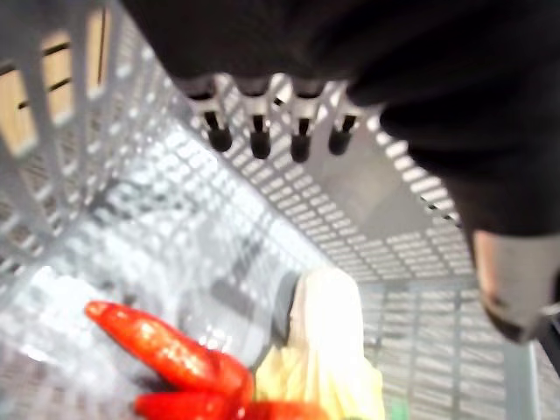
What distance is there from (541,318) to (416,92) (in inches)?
4.55

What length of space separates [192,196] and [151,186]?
38mm

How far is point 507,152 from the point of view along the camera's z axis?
5.8 cm

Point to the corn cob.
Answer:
[324, 326]

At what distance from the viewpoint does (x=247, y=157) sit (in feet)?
0.92

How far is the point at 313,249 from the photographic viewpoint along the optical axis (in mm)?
341

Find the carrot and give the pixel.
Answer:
[175, 358]

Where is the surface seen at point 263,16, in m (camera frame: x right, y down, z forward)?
(-0.005, -0.043, 0.057)

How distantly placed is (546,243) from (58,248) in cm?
26.2

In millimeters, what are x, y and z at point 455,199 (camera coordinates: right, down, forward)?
(50, -6, 80)

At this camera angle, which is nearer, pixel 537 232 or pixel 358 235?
pixel 537 232

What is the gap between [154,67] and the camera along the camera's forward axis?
0.16 meters

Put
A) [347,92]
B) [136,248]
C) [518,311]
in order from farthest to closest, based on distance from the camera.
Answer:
[136,248], [518,311], [347,92]

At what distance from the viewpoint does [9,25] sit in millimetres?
67

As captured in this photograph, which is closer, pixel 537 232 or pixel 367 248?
pixel 537 232

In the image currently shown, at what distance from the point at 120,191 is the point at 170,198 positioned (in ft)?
0.13

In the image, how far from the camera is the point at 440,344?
0.818 ft

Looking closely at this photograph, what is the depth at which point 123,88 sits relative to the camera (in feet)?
0.48

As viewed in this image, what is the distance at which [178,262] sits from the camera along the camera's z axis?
24.2 cm
